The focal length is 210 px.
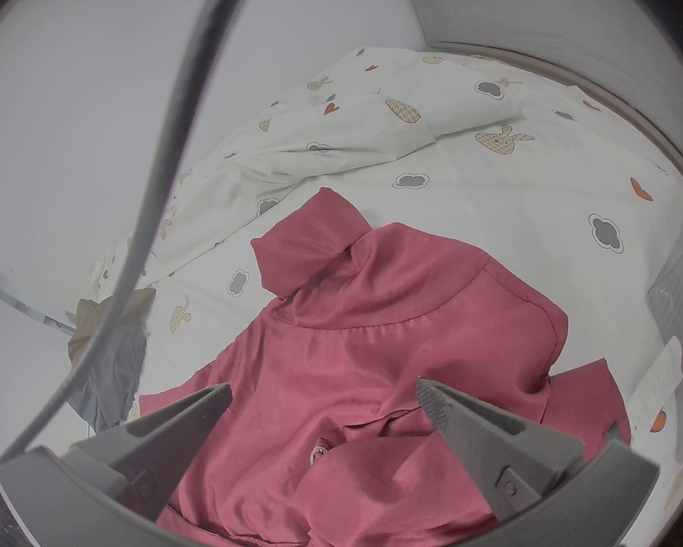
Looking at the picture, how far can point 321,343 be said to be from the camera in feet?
0.60

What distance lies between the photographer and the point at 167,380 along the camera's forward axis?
264 millimetres

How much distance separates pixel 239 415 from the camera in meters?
0.18

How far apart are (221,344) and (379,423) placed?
0.23 metres

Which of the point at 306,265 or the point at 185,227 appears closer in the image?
the point at 306,265

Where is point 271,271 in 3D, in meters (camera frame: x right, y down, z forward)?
(-0.064, -0.002, 0.185)

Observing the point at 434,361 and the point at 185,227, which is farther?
the point at 185,227

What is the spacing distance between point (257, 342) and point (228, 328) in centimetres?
8.3

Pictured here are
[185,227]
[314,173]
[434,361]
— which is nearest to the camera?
[434,361]

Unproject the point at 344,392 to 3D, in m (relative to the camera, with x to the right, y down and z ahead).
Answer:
(0.003, 0.092, 0.148)

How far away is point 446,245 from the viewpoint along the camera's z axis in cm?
17.3

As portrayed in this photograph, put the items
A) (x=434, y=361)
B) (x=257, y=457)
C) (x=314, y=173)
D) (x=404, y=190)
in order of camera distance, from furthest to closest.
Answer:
(x=314, y=173)
(x=404, y=190)
(x=257, y=457)
(x=434, y=361)

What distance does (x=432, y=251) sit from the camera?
0.571 feet

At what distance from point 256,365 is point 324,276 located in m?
0.12

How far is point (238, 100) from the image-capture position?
22.06 inches

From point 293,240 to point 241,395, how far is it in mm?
173

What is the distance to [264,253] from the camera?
0.18m

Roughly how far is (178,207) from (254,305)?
37.2 cm

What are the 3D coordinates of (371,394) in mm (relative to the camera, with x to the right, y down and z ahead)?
(22, 85, 135)

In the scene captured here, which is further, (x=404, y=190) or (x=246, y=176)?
(x=246, y=176)

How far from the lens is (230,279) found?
31.0 cm

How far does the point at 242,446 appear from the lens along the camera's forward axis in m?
0.16

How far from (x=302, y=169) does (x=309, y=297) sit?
0.738 feet
